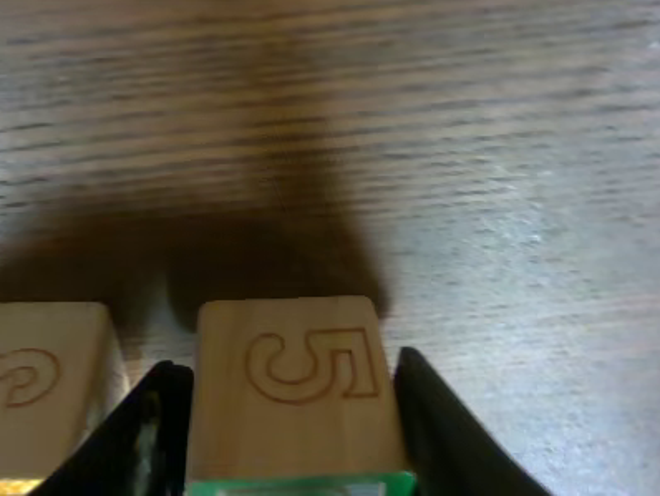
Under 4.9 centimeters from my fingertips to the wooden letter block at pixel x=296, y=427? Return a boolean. True
